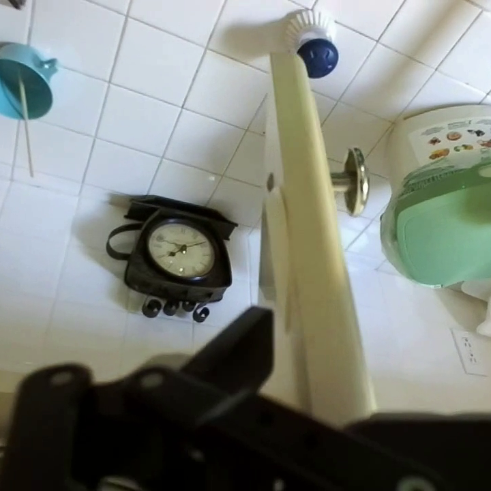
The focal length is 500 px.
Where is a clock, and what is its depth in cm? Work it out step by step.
Location: (179, 271)
Endpoints: (107, 251), (230, 264)
Size in pixels = √((230 - 107)² + (264 - 251)²) = 124 px
Real size ≈ 21.0 cm
Distance = focal length × real size / size in pixels = 500 × 21.0 / 124 = 84.7 cm
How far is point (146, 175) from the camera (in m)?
0.892
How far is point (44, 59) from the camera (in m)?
0.690
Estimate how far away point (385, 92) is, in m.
0.799
